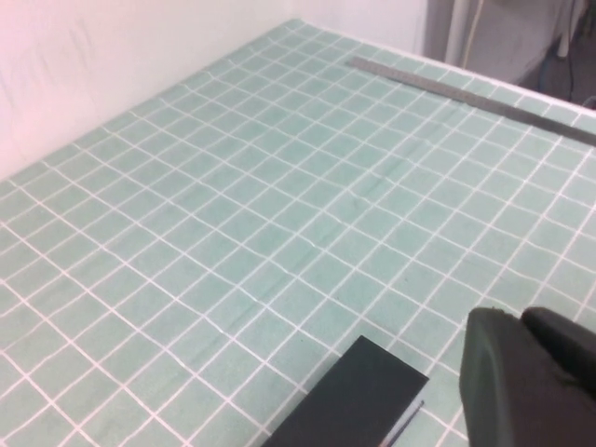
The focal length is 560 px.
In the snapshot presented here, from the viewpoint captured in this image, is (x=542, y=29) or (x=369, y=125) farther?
(x=542, y=29)

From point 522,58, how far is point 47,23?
5.808ft

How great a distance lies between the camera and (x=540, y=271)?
54.7cm

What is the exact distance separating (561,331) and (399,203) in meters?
0.543

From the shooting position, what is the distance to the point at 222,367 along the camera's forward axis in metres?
0.497

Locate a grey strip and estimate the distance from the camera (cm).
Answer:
[466, 98], 76.4 cm

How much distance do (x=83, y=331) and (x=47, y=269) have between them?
0.101 meters

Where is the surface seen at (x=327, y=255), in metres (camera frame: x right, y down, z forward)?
(0.034, 0.025, 0.580)

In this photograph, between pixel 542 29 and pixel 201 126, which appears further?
pixel 542 29

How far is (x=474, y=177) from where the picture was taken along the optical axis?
65.0cm

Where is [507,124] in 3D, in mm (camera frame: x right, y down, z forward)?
(268, -135, 716)

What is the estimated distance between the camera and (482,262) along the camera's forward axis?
0.560 m

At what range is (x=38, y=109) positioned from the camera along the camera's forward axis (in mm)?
701

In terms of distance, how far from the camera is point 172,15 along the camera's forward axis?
787 mm

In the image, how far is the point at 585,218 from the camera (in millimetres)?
592

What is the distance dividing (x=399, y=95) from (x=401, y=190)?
199mm

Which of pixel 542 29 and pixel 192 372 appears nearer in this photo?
pixel 192 372

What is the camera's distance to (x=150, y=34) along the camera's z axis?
774mm
